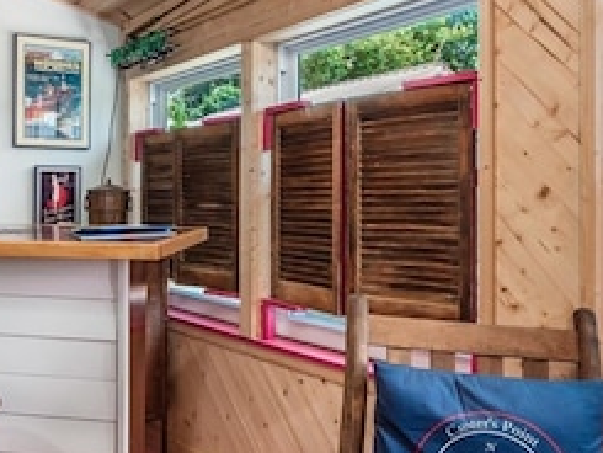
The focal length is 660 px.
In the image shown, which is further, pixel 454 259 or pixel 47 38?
pixel 47 38

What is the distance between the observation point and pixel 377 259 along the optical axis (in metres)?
2.35

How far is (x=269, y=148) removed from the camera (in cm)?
278

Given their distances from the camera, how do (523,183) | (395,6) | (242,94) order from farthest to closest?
(242,94), (395,6), (523,183)

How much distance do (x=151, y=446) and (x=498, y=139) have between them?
2334mm

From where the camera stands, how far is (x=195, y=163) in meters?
3.20

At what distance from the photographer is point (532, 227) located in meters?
1.94

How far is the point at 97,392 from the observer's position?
2.14m

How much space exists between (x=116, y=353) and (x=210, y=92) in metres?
1.65

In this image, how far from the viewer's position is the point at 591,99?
180 cm

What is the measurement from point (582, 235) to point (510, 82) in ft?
1.56

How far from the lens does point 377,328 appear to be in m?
1.71

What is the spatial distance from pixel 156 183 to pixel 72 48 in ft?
2.87

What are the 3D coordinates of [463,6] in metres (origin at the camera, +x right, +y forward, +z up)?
(0.51, 2.24, 0.72)

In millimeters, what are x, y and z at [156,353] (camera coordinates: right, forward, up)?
(-717, 3112, -612)

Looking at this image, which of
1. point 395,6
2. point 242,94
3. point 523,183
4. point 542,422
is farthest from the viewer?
point 242,94

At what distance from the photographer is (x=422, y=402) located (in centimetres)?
149

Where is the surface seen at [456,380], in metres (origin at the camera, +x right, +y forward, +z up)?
(0.33, 1.53, -0.34)

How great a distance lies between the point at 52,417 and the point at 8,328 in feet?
1.11

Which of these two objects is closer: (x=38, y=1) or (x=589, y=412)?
(x=589, y=412)

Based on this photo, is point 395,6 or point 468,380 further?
point 395,6

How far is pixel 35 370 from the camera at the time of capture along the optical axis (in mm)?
2137

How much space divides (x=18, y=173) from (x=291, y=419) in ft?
6.27
